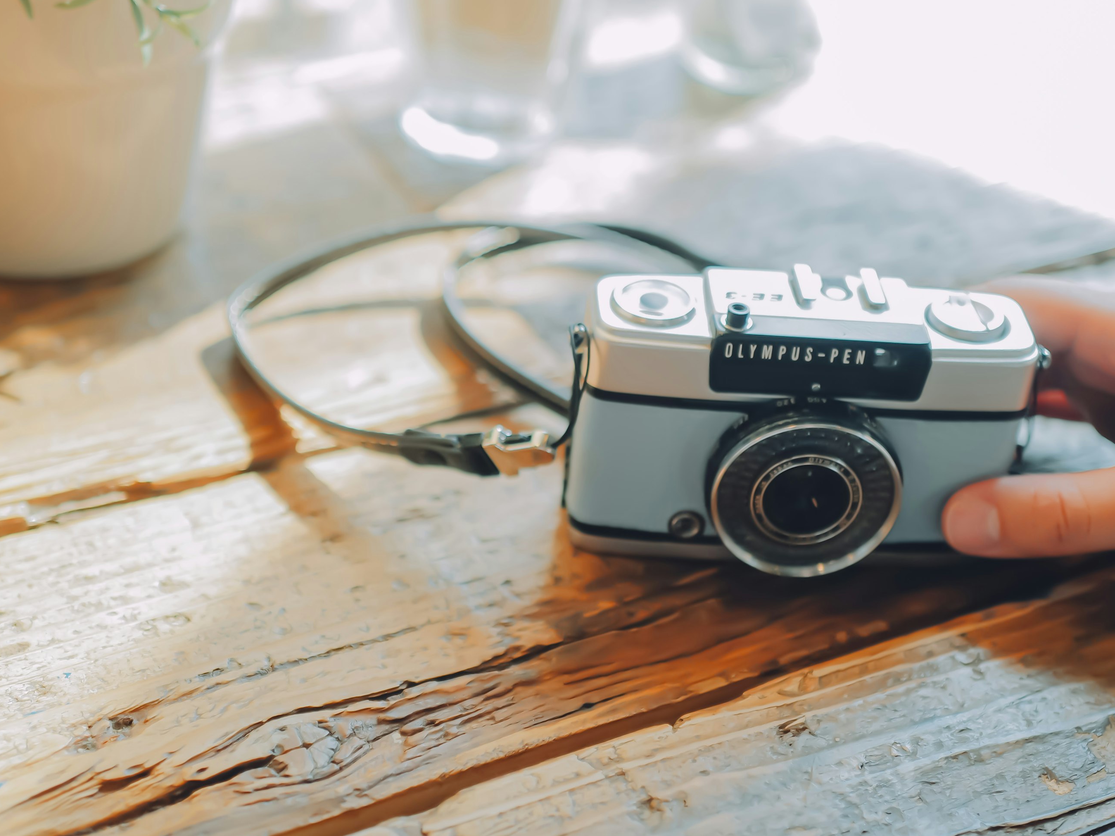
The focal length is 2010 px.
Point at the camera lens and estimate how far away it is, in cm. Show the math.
Pixel: (803, 490)
Edge pixels: (710, 501), (901, 478)
Size in pixels = √((901 − 710)² + (501 − 478)²) = 192 px
Actual size ≈ 4.3 cm
Distance from the camera = focal length × actual size / size in pixels = 2010 × 4.3 / 192 = 45.0 cm
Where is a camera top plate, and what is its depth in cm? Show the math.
Pixel: (812, 324)
Edge pixels: (590, 327), (1037, 355)
Size in pixels = √((1037 − 590)² + (355 − 327)²) = 448 px
Actual size ≈ 9.8 cm
Distance from the camera = focal length × actual size / size in pixels = 2010 × 9.8 / 448 = 44.0 cm
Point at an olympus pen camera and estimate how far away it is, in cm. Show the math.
Pixel: (791, 414)
Edge pixels: (573, 438), (1034, 386)
Size in pixels = √((1034 − 573)² + (438 − 386)²) = 464 px
Actual size ≈ 10.3 cm
Distance from the camera = focal length × actual size / size in pixels = 2010 × 10.3 / 464 = 44.6 cm
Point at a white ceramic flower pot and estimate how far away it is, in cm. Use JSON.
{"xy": [33, 116], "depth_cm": 49.4}
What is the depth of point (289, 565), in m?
0.463
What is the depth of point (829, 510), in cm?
45.3
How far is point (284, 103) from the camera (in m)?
0.636
